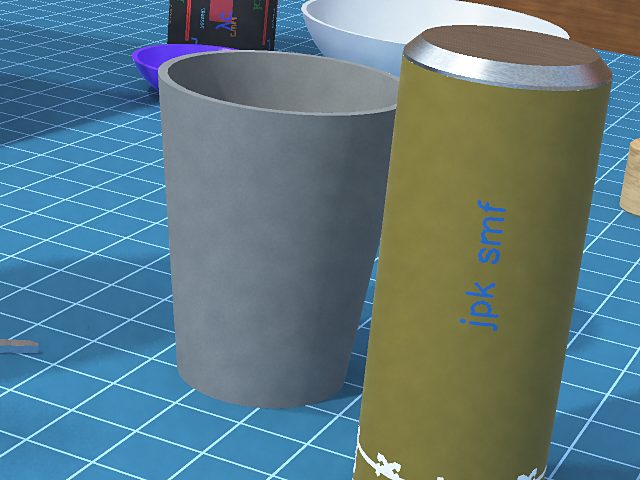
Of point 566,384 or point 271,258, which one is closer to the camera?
point 271,258

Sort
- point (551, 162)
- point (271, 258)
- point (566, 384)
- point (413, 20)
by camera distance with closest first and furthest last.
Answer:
point (551, 162), point (271, 258), point (566, 384), point (413, 20)

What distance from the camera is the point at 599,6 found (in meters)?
3.077

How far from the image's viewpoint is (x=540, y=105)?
1.103ft

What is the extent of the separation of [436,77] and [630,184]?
13.96 inches

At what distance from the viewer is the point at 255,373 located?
445mm

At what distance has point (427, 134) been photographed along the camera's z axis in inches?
13.67

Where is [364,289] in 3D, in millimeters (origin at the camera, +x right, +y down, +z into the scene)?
(14, 16, 454)

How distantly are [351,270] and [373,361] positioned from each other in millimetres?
66

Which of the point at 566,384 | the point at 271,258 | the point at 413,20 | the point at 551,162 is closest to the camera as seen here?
the point at 551,162

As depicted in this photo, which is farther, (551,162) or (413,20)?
(413,20)

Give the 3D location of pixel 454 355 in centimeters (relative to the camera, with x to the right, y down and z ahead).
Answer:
(3.4, 2.9, 35.9)

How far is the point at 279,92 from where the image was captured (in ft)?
1.577

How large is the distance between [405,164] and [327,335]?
0.105 m

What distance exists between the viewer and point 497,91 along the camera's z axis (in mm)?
335

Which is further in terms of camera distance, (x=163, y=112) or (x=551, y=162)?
(x=163, y=112)

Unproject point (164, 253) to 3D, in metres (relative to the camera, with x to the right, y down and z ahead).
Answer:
(-0.063, 0.005, 0.571)

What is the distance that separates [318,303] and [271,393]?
1.35 inches

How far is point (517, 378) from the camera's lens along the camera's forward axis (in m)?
0.362

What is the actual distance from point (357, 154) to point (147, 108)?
37.5 centimetres

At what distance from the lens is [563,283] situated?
36.0 cm

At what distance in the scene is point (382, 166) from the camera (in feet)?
1.409

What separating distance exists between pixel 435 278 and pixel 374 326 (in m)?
0.031
